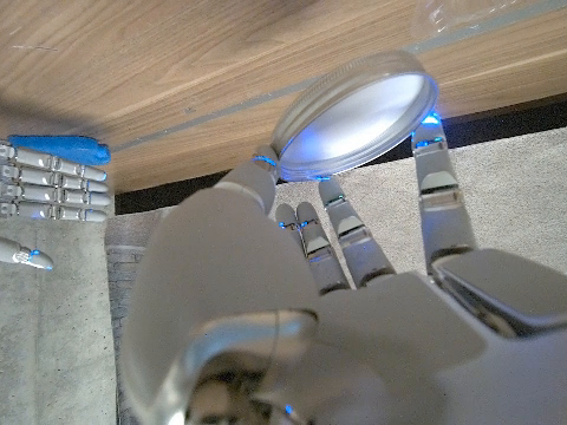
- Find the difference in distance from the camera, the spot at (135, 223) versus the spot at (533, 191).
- The spot at (135, 223) sits 29.6 centimeters further back.
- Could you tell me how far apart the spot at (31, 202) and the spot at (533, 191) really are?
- Roughly 71.3 centimeters.
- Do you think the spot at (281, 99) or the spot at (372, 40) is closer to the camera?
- It's the spot at (372, 40).
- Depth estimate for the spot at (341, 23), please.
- Roughly 25.9 centimeters from the viewpoint.
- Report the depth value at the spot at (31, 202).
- It's roughly 30.9 centimeters from the lens.
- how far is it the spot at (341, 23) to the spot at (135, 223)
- That's roughly 70.4 centimeters.
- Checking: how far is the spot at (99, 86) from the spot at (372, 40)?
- About 31.7 centimeters.
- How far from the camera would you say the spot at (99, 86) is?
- About 31.0 centimeters.
